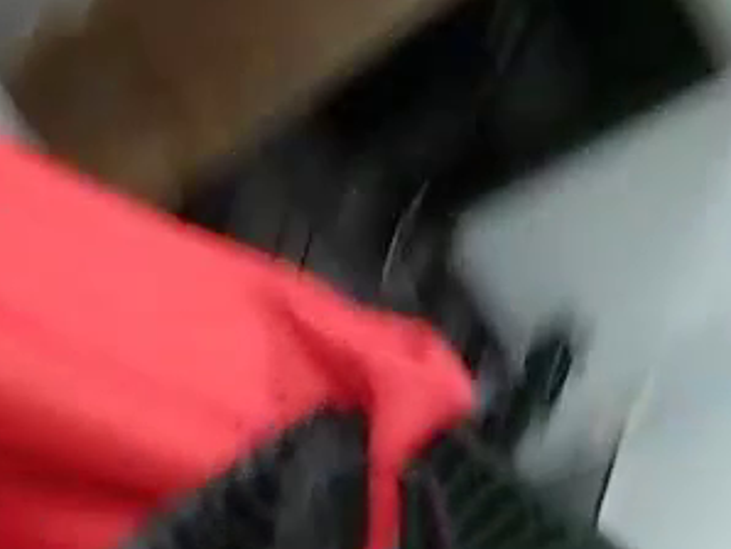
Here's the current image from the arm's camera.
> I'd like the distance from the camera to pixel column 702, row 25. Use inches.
Somewhere near 42.1 inches.
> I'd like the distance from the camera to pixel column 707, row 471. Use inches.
Somewhere near 38.4 inches.
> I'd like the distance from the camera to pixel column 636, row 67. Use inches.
Somewhere near 44.9 inches.
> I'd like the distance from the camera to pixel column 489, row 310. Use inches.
Somewhere near 54.9 inches.
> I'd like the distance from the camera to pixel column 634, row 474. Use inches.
Somewhere near 41.5 inches.
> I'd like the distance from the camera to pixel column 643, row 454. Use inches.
Somewhere near 41.9 inches.
